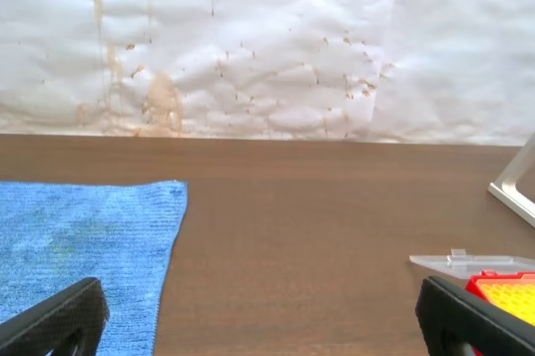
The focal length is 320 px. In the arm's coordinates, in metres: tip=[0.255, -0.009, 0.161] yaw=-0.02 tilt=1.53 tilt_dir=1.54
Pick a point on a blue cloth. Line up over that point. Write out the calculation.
Blue cloth: pixel (35, 235)
Going straight down, the gripper lands: below the picture
Error right in the picture ≈ -0.244 m
Error up in the picture ≈ 0.196 m
Picture right, in the arm's axes = (cos(yaw), sin(yaw)) = (cos(-0.02), sin(-0.02)) = (1.000, -0.020)
Picture up, in the arm's axes = (-sin(yaw), cos(yaw)) = (0.020, 1.000)
Move = error right * picture right + error up * picture up = -0.244 * (1.000, -0.020) + 0.196 * (0.020, 1.000) = (-0.240, 0.201) m
New position = tip + move = (0.255, -0.009) + (-0.240, 0.201) = (0.015, 0.192) m
Distance to move = sqrt((-0.240)^2 + 0.201^2) = 0.313 m
Lined up before moving (within 0.02 m)? 0.313 >= 0.02, so no
